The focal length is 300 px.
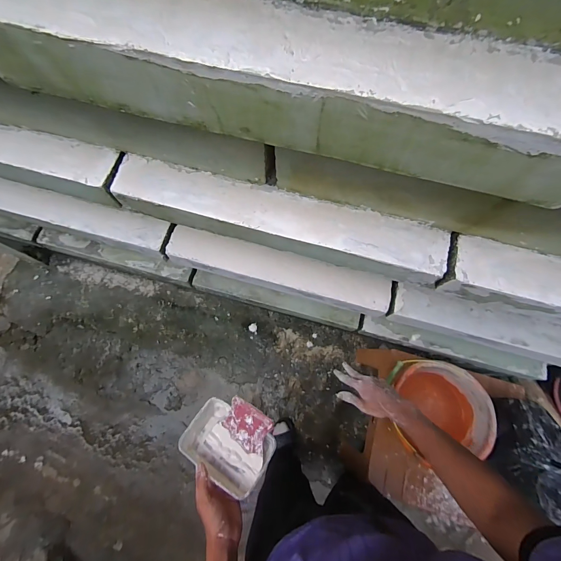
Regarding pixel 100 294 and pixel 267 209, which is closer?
pixel 267 209

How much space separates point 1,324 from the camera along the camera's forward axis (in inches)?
58.76

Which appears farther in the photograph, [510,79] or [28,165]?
[28,165]

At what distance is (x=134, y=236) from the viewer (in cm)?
80.2

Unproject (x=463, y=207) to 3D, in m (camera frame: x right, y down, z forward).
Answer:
(0.270, -0.107, 0.441)

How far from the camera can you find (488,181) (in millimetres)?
282

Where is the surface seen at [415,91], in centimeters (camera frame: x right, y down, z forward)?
(10.7, -14.9, 23.6)

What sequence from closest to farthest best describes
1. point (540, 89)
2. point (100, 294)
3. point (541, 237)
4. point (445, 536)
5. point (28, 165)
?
1. point (540, 89)
2. point (541, 237)
3. point (28, 165)
4. point (445, 536)
5. point (100, 294)

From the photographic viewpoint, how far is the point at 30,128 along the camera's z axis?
56.4cm

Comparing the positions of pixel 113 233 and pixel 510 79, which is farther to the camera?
pixel 113 233

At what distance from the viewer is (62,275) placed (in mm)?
1562

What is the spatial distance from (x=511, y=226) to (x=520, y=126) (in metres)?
0.284

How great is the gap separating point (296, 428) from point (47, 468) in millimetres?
1078

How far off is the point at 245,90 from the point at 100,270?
62.81 inches

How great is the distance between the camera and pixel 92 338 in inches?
58.58

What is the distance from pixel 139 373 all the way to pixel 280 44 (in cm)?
150.6

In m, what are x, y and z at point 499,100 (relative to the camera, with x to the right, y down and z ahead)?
(0.169, -0.139, 0.231)

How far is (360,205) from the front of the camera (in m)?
0.511

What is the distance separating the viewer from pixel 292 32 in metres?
0.255

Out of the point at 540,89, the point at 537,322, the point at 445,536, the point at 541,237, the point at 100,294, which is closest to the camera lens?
the point at 540,89

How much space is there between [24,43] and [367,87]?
312mm

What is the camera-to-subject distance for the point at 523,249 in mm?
488

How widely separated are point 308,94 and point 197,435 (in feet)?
2.020
